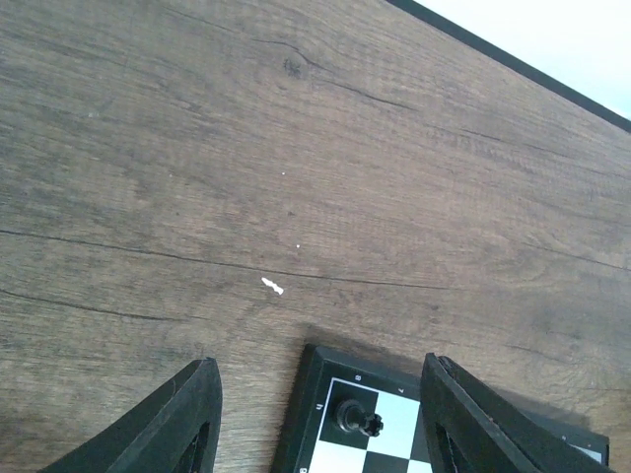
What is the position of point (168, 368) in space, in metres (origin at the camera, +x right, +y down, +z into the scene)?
(-0.076, 0.064, 0.192)

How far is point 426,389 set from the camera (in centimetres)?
9.1

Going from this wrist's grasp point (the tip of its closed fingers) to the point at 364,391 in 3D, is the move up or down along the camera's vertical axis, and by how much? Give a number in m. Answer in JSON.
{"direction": "down", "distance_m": 0.052}

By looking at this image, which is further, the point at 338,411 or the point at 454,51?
the point at 454,51

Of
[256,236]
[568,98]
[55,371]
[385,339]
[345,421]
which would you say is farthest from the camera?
[568,98]

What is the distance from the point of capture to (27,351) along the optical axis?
168 millimetres

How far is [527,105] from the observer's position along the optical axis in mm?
370

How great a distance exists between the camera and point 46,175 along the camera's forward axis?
18.2cm

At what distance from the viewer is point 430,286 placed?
0.911 feet

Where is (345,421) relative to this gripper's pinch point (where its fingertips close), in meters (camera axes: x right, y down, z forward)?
(0.013, 0.061, 0.108)

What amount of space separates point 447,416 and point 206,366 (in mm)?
52

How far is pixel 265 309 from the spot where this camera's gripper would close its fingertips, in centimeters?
12.9

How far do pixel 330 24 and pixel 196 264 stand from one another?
197 mm

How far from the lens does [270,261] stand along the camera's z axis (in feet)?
0.74

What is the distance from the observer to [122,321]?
187mm

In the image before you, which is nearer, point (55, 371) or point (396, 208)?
point (55, 371)

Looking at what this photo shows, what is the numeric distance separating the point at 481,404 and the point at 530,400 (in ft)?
0.97

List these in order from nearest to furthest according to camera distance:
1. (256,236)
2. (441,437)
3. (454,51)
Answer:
1. (441,437)
2. (256,236)
3. (454,51)

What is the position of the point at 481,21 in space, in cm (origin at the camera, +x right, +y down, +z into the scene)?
(15.2, -20.4, 35.7)

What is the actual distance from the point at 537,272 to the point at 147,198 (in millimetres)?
314

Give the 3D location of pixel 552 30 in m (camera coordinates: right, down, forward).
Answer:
(0.220, -0.198, 0.360)

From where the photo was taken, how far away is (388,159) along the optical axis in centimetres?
28.0

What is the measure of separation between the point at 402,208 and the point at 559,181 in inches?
7.90

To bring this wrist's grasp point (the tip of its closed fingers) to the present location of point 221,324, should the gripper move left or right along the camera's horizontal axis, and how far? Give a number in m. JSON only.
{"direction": "left", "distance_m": 0.053}

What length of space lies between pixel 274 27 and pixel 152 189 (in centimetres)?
13.9

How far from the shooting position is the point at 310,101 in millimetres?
257

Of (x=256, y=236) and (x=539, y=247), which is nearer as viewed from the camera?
(x=256, y=236)
